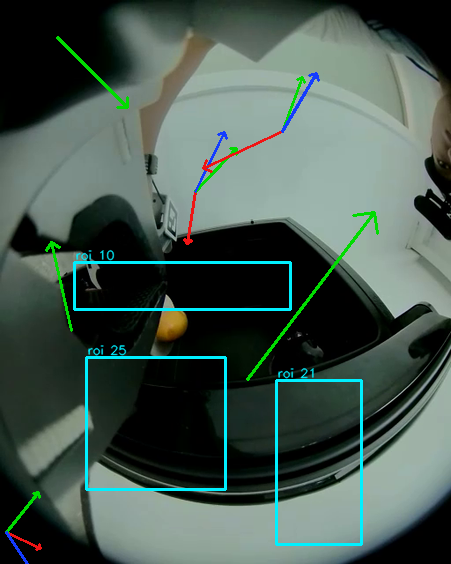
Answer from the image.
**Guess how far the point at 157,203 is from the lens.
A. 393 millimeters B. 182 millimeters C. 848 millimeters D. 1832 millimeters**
B

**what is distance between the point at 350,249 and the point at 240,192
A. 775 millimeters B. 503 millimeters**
A

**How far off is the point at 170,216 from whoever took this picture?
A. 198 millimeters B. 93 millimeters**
A

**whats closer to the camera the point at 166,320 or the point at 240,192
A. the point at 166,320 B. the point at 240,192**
A

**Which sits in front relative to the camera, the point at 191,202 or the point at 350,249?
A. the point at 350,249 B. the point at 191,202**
B

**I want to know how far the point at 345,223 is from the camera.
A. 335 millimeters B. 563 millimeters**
B

